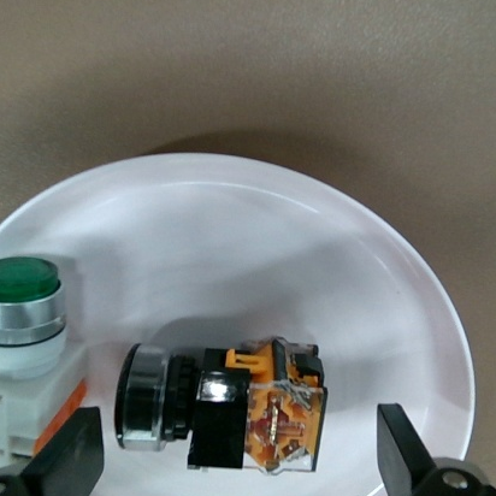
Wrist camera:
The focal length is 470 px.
To swap the orange switch at pixel (225, 417) and the white-and-green switch at pixel (12, 350), which way should someone at the camera slide the white-and-green switch at pixel (12, 350), right or left?
Answer:
right
Suppose the orange switch at pixel (225, 417) is rotated so it points at the white-and-green switch at pixel (12, 350). Does it then point left or right in the camera's view?
Answer:
left
